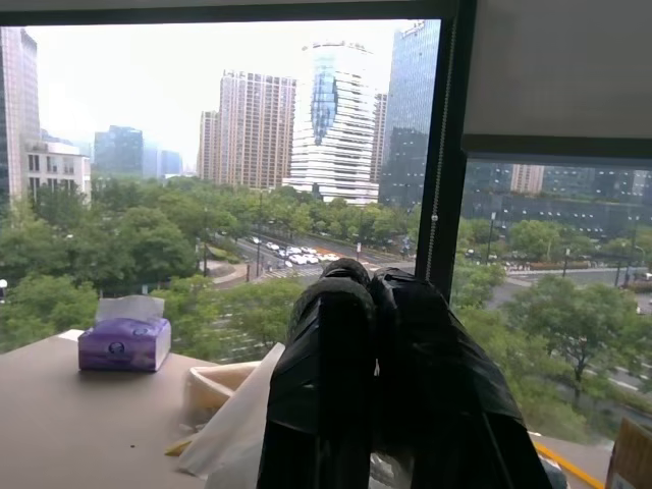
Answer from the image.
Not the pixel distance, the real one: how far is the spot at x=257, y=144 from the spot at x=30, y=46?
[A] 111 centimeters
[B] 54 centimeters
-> [B]
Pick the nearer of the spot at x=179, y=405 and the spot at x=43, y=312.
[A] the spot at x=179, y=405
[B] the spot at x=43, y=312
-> [A]
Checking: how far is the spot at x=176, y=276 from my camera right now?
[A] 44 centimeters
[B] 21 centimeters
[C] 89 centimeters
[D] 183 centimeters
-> [C]
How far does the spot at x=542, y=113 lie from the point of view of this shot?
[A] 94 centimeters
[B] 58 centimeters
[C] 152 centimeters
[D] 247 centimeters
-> [B]
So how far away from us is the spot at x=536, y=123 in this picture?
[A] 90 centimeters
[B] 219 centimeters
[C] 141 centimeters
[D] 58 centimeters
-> [D]
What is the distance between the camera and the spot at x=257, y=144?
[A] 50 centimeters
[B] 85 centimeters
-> [B]
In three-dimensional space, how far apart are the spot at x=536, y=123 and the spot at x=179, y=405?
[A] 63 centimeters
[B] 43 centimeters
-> [A]
